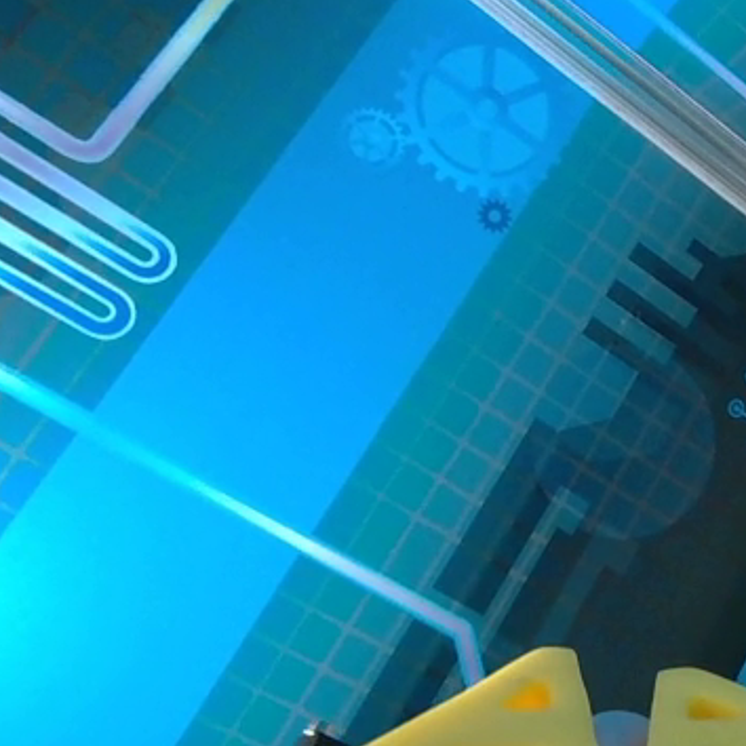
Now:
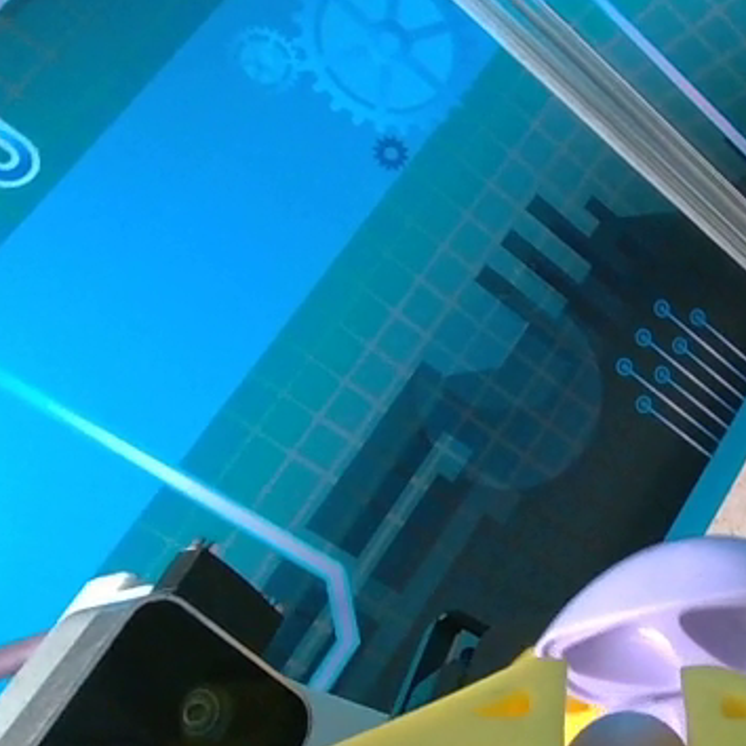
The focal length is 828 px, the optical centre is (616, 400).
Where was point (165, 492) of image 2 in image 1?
[301, 560]
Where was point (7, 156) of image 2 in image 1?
[149, 255]
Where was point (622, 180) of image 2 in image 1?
[723, 220]
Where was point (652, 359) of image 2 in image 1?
out of view
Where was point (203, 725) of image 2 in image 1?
moved
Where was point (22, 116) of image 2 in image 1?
[159, 216]
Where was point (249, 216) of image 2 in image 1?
[365, 289]
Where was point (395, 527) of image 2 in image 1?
[518, 583]
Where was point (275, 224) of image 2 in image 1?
[389, 295]
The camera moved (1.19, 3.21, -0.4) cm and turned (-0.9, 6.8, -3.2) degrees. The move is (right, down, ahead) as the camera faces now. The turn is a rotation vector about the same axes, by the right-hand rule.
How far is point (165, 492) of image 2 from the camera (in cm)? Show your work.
In image 1: (301, 560)
Lens distortion: small
Without the rotation = (301, 560) rotated by (0.9, -6.8, 3.2) degrees = (175, 533)
Parallax in y = 533 − 492 = 41 px
Pixels from centre = 533 − 400 = 133 px
Depth = (focal length × move down − pixels from centre × move ahead) ÷ parallax = (828 × 3.21 − 133 × (-0.4)) ÷ 41 = (2657.88 − (-53.2)) ÷ 41 = 2711.08 ÷ 41 = 66.1 cm
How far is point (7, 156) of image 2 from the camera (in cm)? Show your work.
In image 1: (149, 255)
Lens distortion: too large to triangulate
Depth ≈ 60.6 cm
